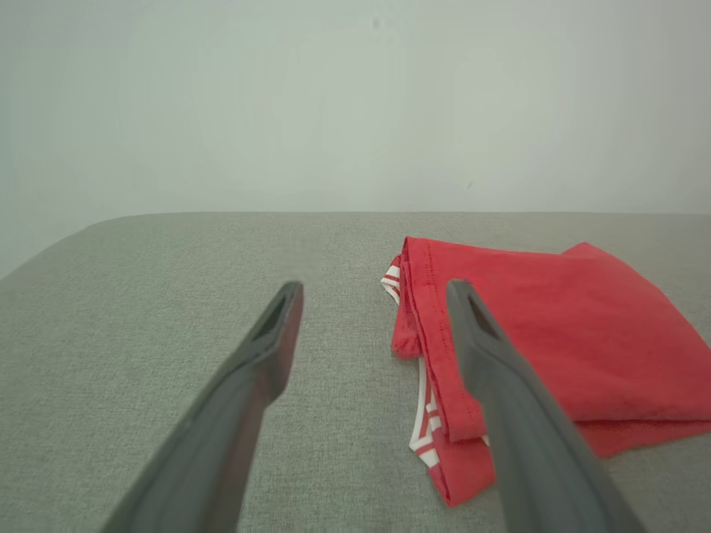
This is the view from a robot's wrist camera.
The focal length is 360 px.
closer one (the spot at 352,41, the spot at 624,352) = the spot at 624,352
closer one (the spot at 57,18, the spot at 623,380) = the spot at 623,380
closer one (the spot at 645,249, the spot at 53,382) = the spot at 53,382
distance from camera to the spot at 132,430 = 21.4 cm
line length the spot at 57,18 to the spot at 623,380 = 82.4 cm
true distance the spot at 624,352 to the spot at 53,382 = 38.1 cm
